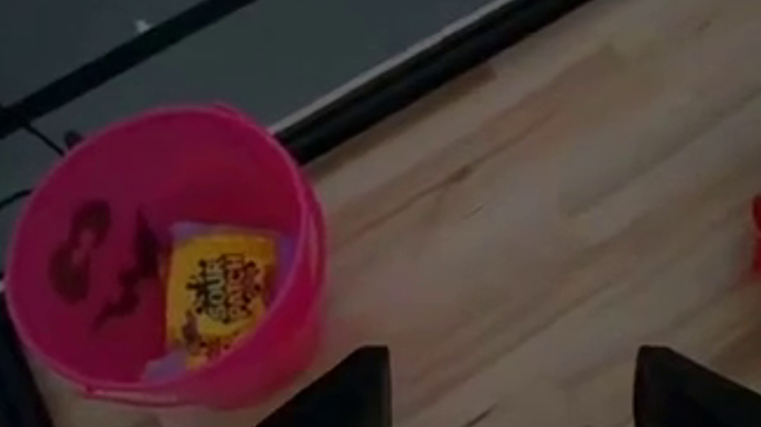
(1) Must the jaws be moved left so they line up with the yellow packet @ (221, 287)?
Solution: Yes.
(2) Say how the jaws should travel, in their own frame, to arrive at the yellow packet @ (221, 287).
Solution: Left 13.8 cm / down 10.6 cm / forward 29.5 cm.
